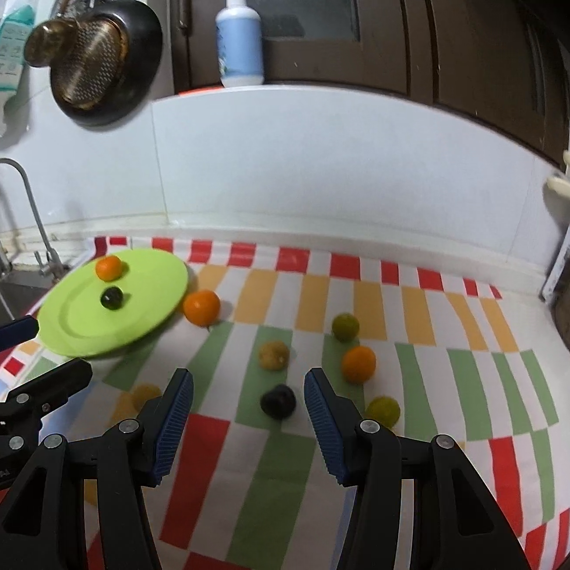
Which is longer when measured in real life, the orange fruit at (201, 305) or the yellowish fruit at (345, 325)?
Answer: The orange fruit.
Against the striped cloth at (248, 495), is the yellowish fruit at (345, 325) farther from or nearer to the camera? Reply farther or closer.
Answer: Farther.
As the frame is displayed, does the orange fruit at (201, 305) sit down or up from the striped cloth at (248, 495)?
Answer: Up.
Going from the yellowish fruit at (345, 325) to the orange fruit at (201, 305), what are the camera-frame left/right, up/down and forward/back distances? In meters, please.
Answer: Left by 0.141 m, then up by 0.019 m, then forward by 0.018 m.
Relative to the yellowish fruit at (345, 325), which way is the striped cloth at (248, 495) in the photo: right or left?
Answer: Left.
